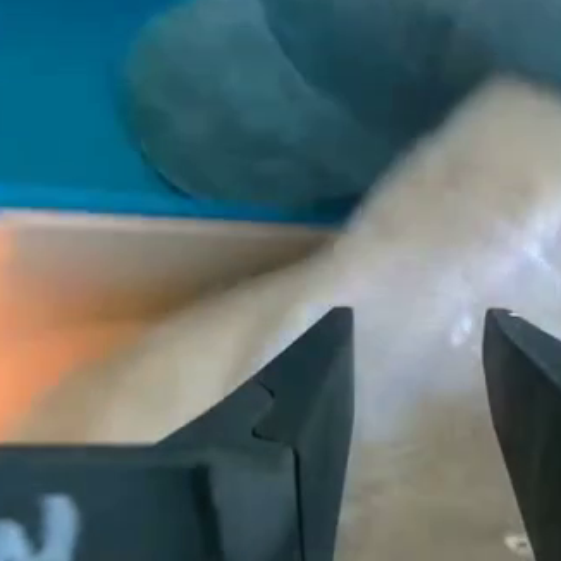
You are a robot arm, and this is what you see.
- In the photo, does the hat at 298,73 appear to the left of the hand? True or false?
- True.
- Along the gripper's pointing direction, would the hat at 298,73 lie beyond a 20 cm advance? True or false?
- False.
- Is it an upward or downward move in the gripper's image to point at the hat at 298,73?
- I'd say up.
